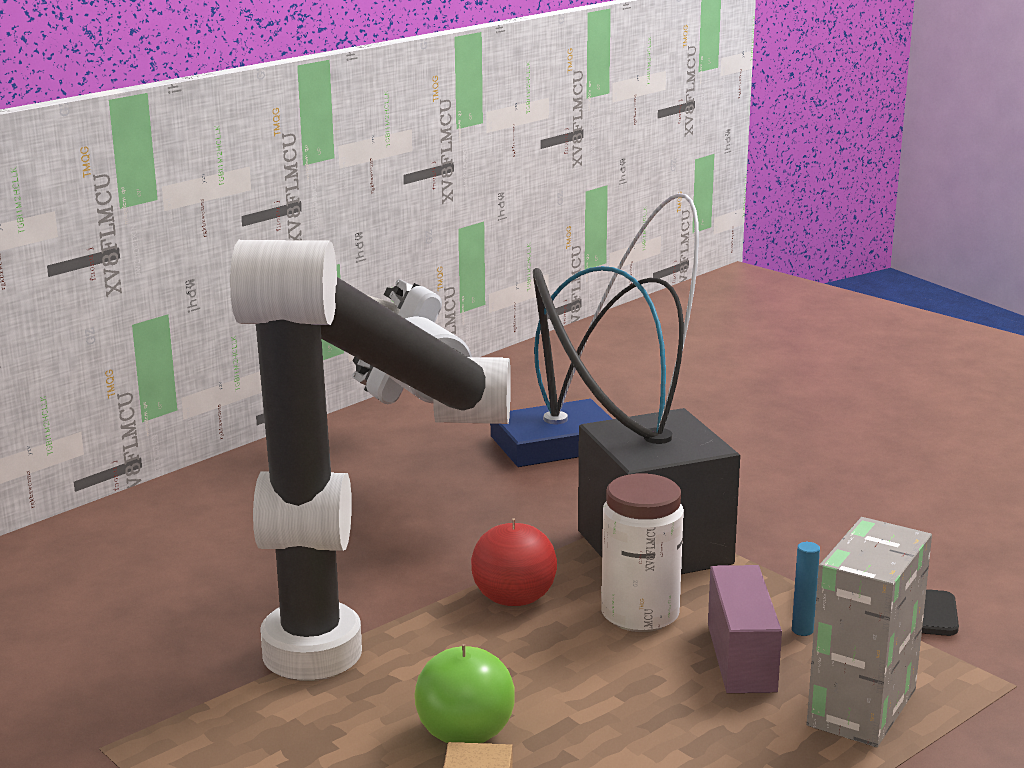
Operator: Where along the depth axis is the jar at (642, 552), counting from the camera?
Robot: 1.4 m
Operator: From the camera's viewpoint, is the surface at (474, 347) closer in than the box at (868, 630)? Answer yes or no.
Robot: no
Operator: Depth of the block at (744, 629) from the viewer?
Robot: 1.3 m
